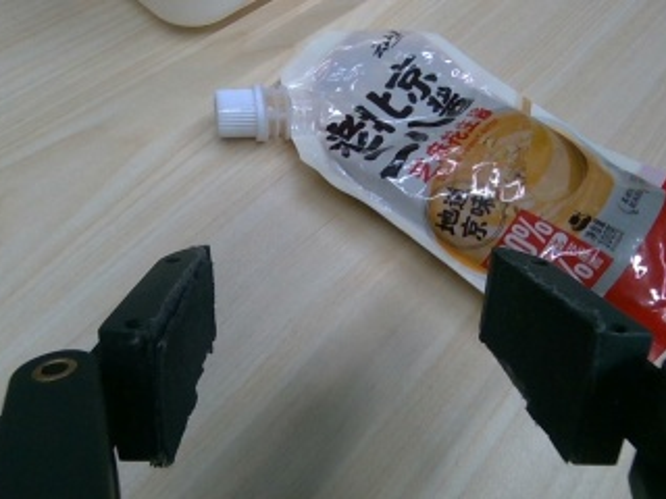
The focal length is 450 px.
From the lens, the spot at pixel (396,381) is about 14.1cm away.
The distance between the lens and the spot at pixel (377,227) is 16.5cm.
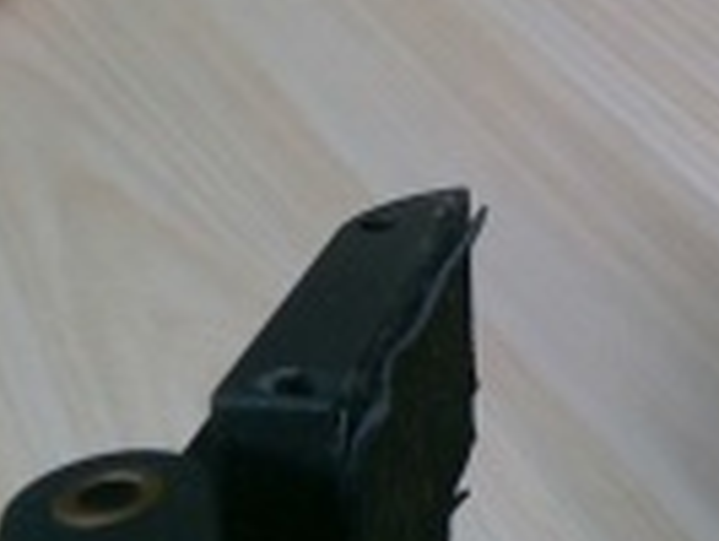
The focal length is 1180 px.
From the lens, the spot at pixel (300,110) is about 19.4cm away.
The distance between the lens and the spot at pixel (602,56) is 16.8cm.
